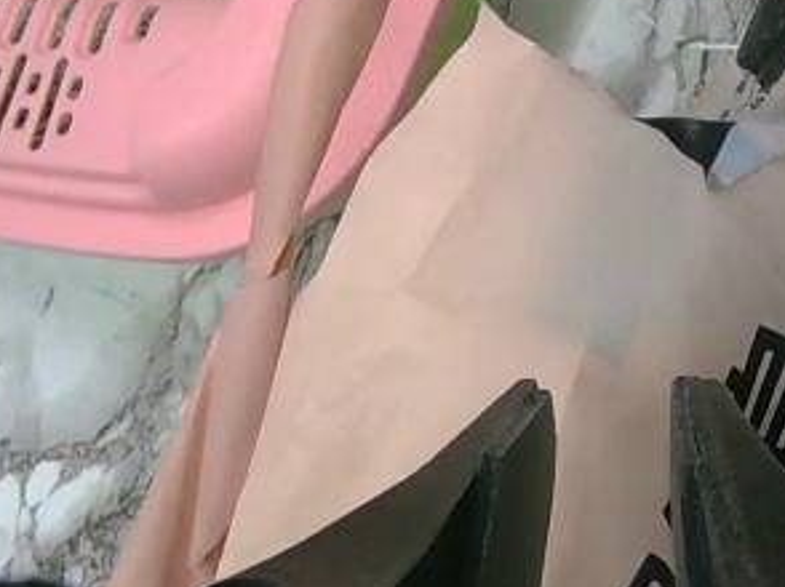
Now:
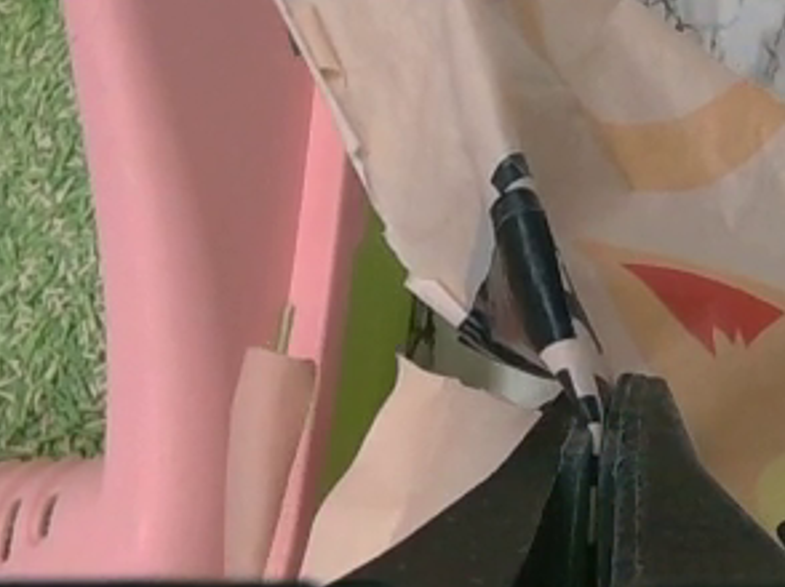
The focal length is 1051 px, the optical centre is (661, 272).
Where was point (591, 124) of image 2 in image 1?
out of view
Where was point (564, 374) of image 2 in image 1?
moved
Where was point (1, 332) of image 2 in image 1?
out of view
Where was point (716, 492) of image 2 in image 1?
on the gripper
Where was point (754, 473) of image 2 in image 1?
out of view
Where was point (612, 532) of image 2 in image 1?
on the gripper
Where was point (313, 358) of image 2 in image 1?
out of view
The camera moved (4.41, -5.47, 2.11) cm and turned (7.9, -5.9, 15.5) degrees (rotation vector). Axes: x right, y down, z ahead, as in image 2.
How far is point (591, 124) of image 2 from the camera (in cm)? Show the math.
Same point in image 1: out of view, so can't triangulate
Estimated depth ≈ 16.9 cm
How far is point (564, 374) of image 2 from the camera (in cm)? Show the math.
Same point in image 1: it moved, so can't triangulate
Estimated depth ≈ 13.5 cm
